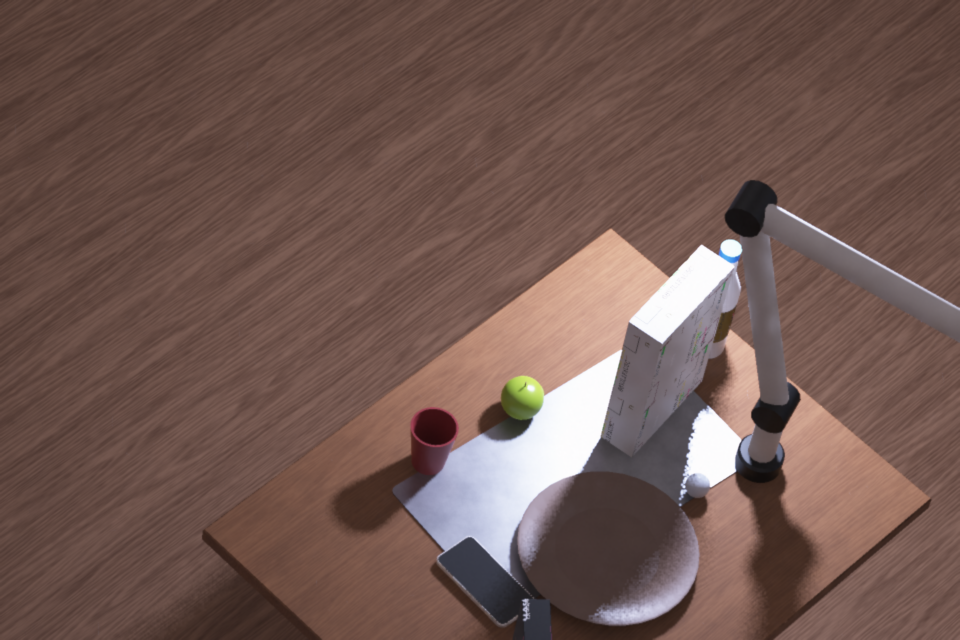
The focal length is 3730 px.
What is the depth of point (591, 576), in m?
5.285
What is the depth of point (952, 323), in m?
5.016
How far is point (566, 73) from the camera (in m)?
6.655
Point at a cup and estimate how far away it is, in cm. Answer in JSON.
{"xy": [432, 439], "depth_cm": 537.2}
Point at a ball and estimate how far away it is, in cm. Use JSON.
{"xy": [697, 485], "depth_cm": 536.5}
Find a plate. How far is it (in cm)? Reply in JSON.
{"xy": [608, 548], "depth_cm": 531.7}
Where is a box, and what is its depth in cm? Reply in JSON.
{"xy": [666, 350], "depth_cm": 524.0}
